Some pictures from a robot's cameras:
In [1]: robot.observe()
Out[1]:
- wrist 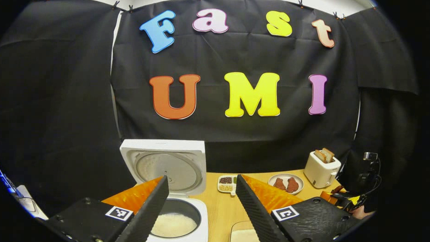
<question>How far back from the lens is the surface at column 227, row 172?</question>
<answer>~91.5 cm</answer>
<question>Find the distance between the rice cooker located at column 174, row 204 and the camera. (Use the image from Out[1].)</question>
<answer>~42.1 cm</answer>
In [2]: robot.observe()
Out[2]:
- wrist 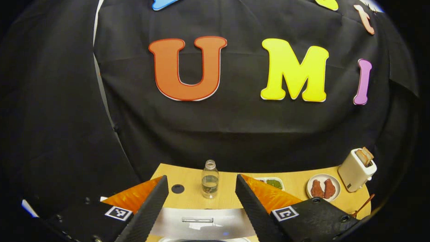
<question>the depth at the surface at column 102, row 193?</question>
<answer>~54.7 cm</answer>
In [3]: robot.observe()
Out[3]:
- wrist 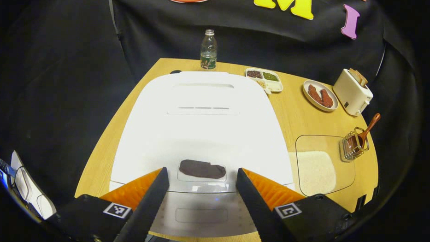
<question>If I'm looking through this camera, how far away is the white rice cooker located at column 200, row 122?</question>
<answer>~21.3 cm</answer>
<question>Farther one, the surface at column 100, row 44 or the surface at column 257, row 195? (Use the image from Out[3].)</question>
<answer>the surface at column 100, row 44</answer>
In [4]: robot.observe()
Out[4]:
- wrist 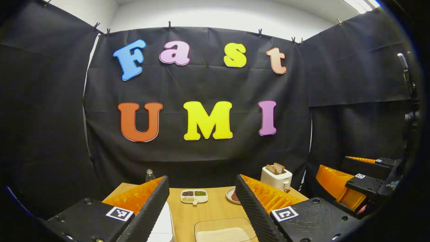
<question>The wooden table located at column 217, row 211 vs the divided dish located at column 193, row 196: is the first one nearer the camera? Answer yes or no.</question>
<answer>yes</answer>
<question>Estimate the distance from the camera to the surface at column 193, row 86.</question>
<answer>~96.9 cm</answer>
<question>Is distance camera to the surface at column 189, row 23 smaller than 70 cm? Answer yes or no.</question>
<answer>no</answer>
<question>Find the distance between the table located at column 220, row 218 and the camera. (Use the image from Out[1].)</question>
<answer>~45.5 cm</answer>
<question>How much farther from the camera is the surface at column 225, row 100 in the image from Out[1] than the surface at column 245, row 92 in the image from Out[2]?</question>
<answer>26.5 cm</answer>
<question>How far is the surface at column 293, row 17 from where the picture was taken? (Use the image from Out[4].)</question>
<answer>~107.5 cm</answer>
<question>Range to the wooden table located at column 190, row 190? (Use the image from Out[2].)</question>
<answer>~52.0 cm</answer>
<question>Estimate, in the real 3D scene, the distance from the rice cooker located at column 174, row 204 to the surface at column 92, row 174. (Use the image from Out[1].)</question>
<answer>~65.6 cm</answer>
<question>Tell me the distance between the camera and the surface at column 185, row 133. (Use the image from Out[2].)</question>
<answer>~66.3 cm</answer>
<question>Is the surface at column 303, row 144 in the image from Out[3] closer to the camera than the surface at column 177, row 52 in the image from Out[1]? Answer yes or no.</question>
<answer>yes</answer>
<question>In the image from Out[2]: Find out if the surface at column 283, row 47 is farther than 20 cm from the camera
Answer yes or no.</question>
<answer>yes</answer>
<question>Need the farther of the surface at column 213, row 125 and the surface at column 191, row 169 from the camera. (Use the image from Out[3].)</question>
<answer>the surface at column 213, row 125</answer>
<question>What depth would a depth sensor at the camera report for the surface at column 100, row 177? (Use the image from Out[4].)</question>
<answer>~78.9 cm</answer>
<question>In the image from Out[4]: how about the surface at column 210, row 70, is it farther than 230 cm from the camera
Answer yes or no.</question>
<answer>no</answer>
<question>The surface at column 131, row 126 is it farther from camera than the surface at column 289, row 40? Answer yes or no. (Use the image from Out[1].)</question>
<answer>yes</answer>
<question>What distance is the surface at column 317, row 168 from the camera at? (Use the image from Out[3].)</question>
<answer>~31.7 cm</answer>
